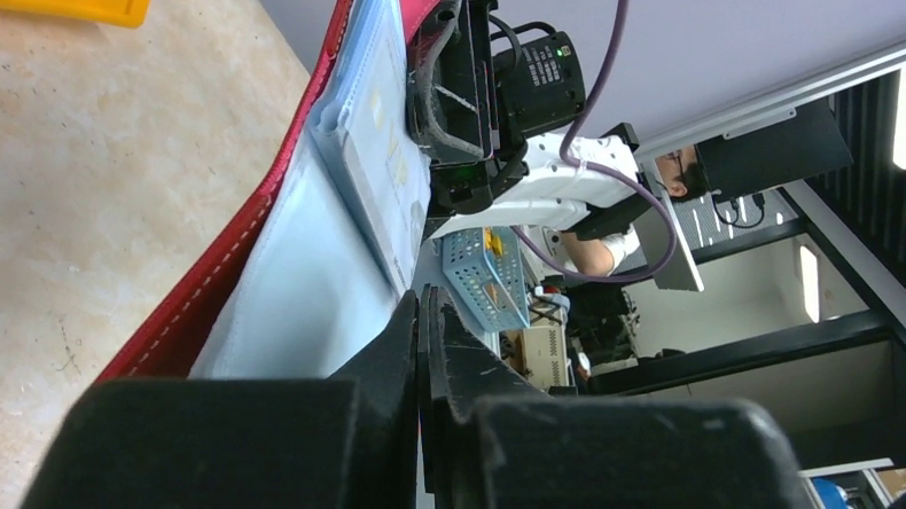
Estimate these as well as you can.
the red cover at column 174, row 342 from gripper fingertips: 7cm
